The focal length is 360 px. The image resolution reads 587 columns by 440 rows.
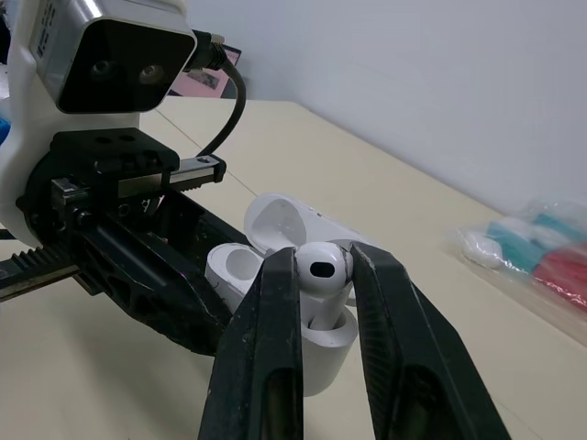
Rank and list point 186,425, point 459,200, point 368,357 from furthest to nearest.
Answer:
1. point 459,200
2. point 186,425
3. point 368,357

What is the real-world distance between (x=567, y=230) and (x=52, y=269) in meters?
0.618

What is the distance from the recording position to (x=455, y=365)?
60 millimetres

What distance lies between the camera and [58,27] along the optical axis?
0.101m

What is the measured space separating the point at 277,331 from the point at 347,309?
45 millimetres

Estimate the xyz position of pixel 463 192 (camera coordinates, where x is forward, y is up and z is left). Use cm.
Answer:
(67.6, 5.5, -31.9)

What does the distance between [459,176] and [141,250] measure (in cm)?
67.1

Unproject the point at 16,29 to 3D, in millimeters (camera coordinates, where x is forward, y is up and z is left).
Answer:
(110, 60, 87)

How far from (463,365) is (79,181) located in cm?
12.8

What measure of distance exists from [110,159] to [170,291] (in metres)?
0.054

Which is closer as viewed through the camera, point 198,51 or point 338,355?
point 338,355

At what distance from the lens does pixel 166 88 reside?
0.138 meters

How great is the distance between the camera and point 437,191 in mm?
661

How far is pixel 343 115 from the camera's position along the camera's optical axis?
830 millimetres

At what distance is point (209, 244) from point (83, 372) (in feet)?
0.473

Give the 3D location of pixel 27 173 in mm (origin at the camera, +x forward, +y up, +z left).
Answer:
(130, 18, 99)

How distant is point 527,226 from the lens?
523mm

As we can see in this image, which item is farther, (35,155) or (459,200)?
(459,200)

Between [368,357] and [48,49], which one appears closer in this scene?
[368,357]

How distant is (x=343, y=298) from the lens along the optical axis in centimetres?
9.8

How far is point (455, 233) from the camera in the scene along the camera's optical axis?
51.2cm

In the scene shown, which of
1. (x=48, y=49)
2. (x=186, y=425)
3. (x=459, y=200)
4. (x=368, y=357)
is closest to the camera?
(x=368, y=357)

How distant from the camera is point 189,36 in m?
0.122
